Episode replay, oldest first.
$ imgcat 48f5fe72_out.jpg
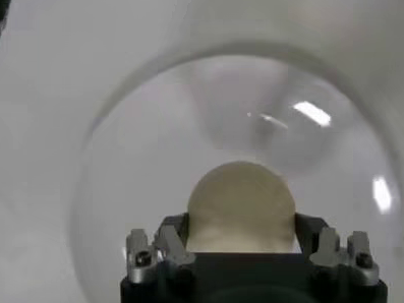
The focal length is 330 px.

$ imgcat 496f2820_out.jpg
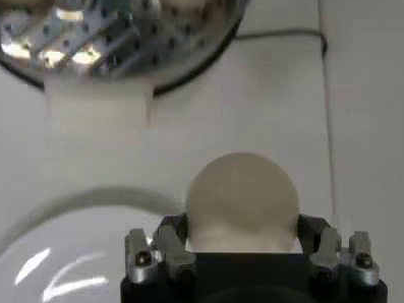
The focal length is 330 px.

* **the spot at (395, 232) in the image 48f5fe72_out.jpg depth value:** 34.4cm
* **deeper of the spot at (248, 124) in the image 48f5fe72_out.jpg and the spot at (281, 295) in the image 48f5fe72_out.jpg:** the spot at (248, 124) in the image 48f5fe72_out.jpg
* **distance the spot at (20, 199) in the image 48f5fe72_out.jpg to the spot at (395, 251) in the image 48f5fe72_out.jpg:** 39.5cm
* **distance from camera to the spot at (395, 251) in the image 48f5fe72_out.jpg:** 34.9cm
